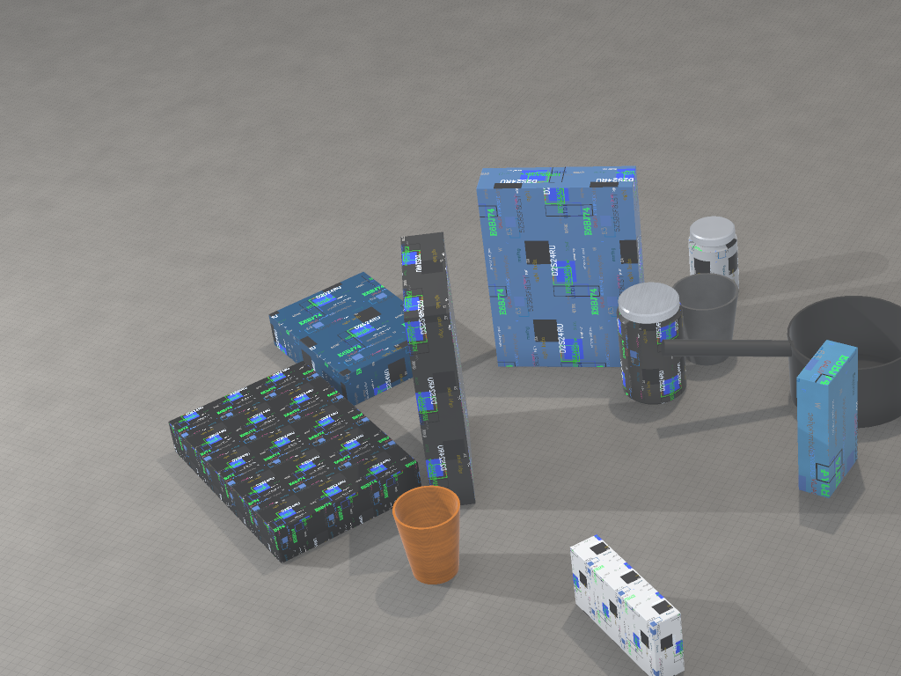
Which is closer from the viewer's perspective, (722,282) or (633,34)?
(722,282)

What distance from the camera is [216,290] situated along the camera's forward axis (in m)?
3.032

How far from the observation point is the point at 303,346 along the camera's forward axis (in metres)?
2.792

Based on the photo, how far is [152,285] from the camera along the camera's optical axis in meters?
3.064

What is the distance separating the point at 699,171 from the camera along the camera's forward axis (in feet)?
10.369

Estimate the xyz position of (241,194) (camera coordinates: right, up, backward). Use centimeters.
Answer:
(-34.4, 23.5, -326.6)

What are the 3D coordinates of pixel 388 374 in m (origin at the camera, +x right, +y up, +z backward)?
(-0.086, -0.051, -2.753)

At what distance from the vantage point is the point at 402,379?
2.772 m

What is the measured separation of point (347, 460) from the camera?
2555 millimetres

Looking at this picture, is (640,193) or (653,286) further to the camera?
(640,193)

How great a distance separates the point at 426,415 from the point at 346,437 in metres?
0.180

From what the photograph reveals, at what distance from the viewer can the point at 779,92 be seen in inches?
131.64

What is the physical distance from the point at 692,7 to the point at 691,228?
3.129 ft

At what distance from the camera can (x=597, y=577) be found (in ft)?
7.451

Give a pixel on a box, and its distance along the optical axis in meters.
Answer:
(627,608), 2.228 meters

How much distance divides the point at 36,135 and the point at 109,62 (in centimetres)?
28.3

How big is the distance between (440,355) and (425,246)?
0.167m

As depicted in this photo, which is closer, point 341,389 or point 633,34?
point 341,389

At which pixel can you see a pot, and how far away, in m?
[834, 324], 2.678 m
